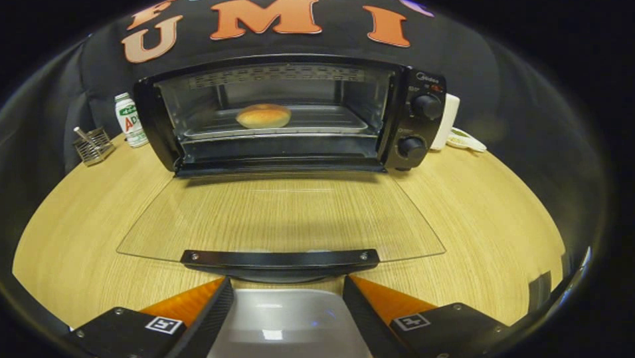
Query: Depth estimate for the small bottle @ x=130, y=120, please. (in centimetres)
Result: about 39.5 cm
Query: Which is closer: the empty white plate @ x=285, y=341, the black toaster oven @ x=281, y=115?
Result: the empty white plate
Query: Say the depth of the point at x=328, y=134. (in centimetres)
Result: about 26.1 cm
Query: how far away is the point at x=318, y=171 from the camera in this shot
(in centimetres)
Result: about 27.6 cm
